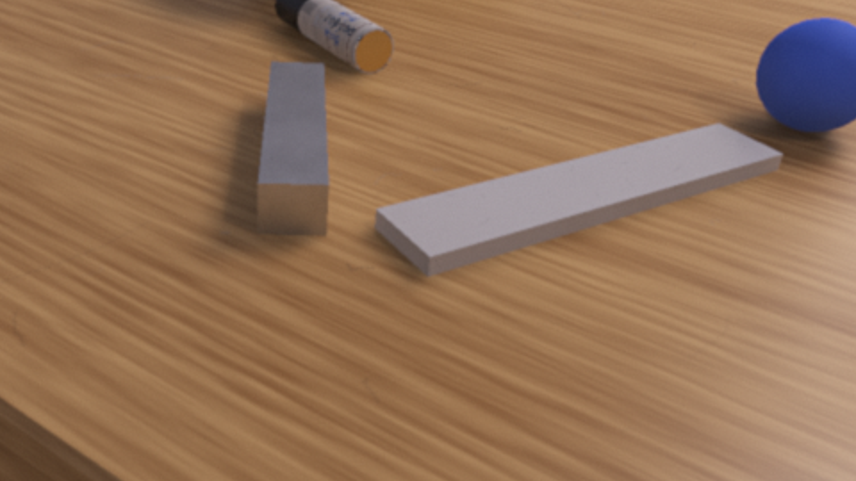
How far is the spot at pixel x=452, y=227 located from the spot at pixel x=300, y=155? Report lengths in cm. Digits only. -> 4.5
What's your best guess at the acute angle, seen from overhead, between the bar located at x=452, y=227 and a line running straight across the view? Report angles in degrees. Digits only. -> 34
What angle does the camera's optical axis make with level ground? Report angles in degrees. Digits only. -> 32
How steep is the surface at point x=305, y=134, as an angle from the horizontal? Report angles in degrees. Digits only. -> 0
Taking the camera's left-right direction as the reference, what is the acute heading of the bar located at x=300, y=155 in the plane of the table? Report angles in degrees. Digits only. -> 83
